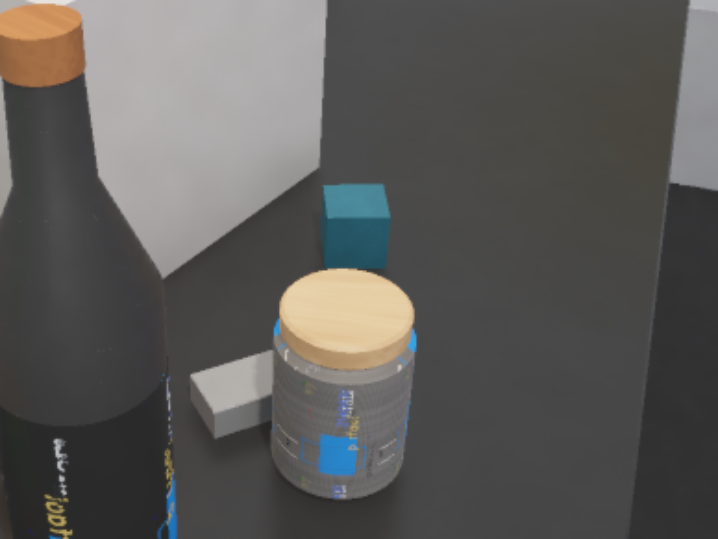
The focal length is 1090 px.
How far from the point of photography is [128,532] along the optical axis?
0.459 m

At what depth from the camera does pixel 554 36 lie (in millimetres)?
1092

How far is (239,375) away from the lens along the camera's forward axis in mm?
634

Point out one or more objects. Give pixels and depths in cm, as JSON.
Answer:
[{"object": "cube", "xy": [354, 226], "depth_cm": 74.1}]

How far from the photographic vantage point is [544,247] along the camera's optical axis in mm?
797

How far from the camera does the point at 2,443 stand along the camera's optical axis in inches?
17.10

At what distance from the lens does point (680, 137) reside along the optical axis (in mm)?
2194

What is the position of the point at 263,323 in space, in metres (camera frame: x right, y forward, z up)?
(-0.062, 0.707, -0.035)

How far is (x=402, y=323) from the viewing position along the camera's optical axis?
546 millimetres

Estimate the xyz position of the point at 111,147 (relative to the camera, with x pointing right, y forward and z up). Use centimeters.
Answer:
(-14.7, 63.7, 7.3)

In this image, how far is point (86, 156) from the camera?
0.378 meters
